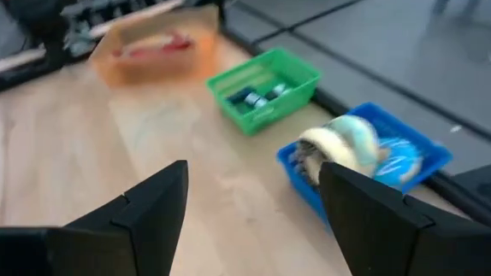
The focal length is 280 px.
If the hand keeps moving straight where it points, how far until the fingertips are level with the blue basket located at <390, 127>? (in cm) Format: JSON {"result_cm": 22.0}
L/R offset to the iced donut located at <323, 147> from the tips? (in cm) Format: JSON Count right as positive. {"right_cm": 8.4}
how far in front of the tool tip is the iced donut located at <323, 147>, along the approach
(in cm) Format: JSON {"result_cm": 14.8}
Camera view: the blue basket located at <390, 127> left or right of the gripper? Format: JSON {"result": "right"}
